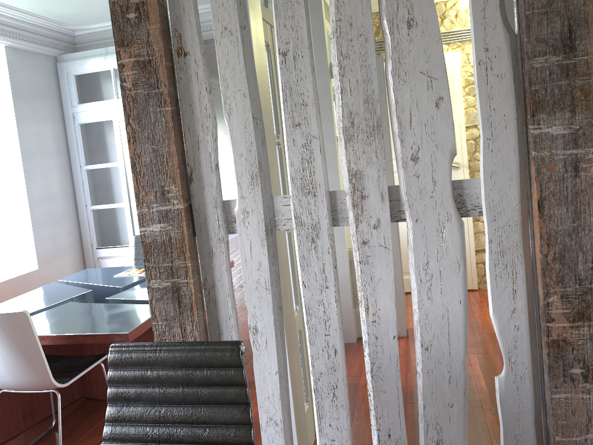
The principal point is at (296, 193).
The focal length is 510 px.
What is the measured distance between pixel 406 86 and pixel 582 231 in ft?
2.17

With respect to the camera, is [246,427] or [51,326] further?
[51,326]

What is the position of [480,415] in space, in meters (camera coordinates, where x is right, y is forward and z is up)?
(1.00, 2.80, -1.21)

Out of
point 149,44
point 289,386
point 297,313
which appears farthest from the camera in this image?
point 297,313

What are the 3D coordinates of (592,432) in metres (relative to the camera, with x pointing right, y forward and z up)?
(0.88, 1.53, -0.71)

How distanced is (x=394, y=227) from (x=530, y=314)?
2373 millimetres

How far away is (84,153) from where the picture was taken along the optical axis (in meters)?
5.73

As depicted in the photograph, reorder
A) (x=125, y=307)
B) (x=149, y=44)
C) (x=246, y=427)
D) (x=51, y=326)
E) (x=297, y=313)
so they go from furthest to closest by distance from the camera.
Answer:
(x=125, y=307)
(x=51, y=326)
(x=297, y=313)
(x=149, y=44)
(x=246, y=427)

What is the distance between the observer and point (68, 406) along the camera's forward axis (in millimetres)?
3444

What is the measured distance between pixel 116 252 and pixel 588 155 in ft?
16.1

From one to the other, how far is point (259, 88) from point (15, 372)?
192cm

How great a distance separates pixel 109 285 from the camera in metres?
3.97

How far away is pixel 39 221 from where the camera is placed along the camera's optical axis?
4948 mm

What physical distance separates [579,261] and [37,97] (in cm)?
506

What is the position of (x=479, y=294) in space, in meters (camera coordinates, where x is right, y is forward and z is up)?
(1.74, 4.88, -0.95)

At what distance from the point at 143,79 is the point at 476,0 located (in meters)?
1.08

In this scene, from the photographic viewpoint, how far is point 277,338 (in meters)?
1.76

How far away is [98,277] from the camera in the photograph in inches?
170

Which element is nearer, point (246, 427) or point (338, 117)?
point (246, 427)

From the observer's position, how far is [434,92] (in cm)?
156

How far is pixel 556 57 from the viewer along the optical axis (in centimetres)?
144

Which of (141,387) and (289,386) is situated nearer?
(141,387)

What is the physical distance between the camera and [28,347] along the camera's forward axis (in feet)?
8.26
